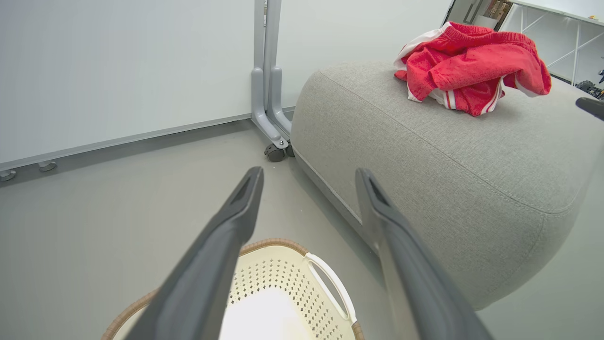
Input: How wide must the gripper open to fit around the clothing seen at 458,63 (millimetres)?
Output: Roughly 139 millimetres.
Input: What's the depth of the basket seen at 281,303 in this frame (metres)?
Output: Roughly 0.437 metres.
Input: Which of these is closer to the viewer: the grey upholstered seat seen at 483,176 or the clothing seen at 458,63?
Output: The grey upholstered seat.
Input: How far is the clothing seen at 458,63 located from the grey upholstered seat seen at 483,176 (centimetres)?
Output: Roughly 18.5 centimetres.
